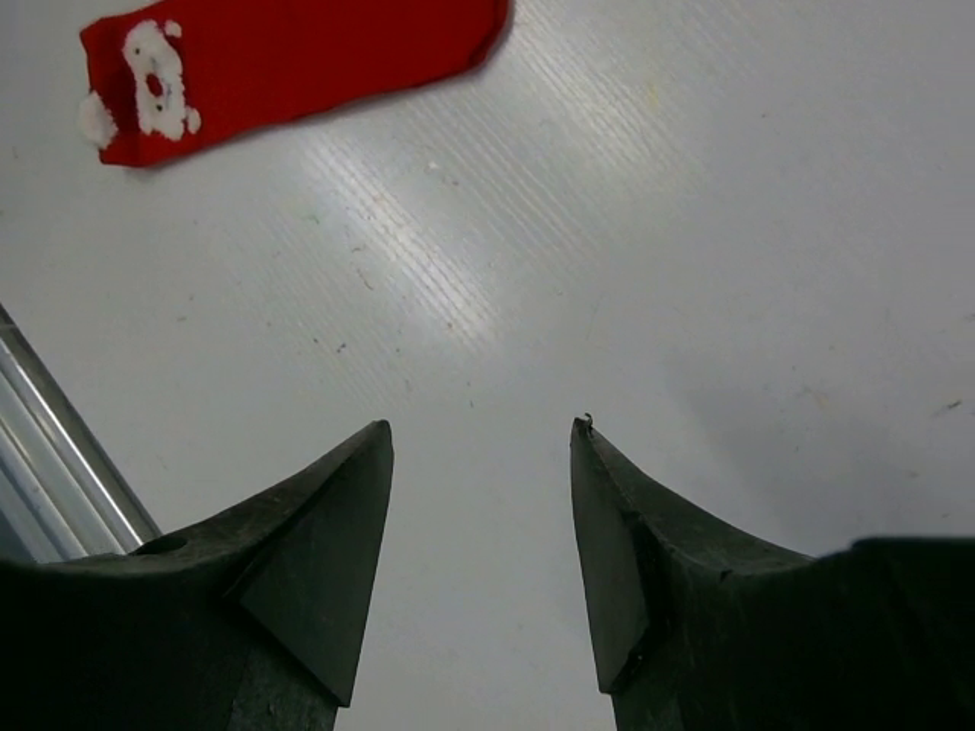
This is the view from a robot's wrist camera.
Splitting the image down the middle, would the right piece hold less or more of the red sock at column 188, row 75 than the left piece? Format: JSON
=> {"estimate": "less"}
If the photo were rotated a quarter turn counterclockwise, would the red sock at column 188, row 75 end up nearer the top or bottom? Format: JSON
=> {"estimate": "bottom"}
